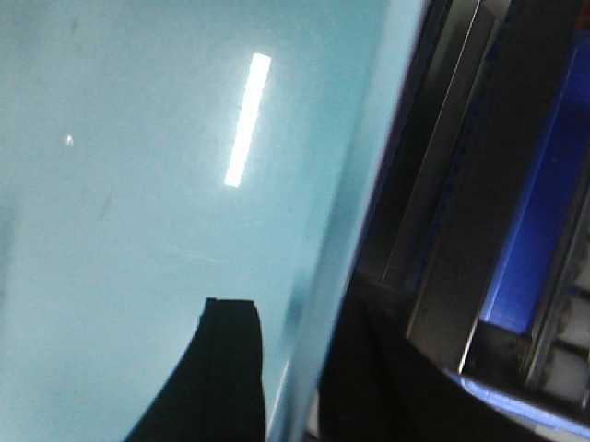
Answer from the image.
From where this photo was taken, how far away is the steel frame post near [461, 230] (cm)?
approximately 26.2cm

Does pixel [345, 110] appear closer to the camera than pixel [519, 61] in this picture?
yes

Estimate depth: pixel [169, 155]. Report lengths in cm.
approximately 19.8cm

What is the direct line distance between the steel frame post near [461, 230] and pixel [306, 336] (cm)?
approximately 18.9cm

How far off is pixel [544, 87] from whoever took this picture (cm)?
approximately 26.8cm

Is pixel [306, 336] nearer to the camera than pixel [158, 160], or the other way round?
pixel [306, 336]

